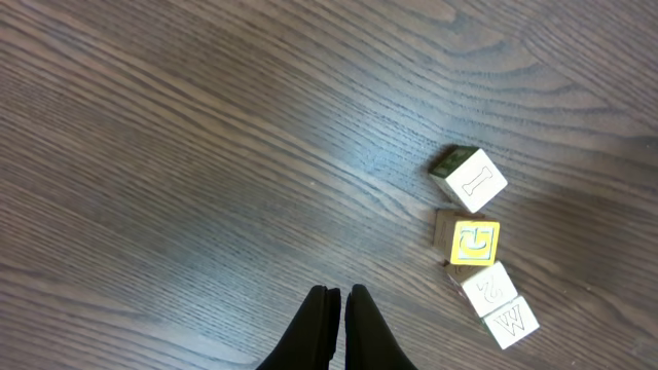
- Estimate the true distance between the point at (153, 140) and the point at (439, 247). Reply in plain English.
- About 206 millimeters.
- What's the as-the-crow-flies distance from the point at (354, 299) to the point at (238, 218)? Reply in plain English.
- It comes to 162 millimeters.
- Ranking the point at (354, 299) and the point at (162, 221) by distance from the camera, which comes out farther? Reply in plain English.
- Farther: the point at (162, 221)
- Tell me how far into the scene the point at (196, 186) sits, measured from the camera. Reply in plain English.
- The depth is 225 millimeters.
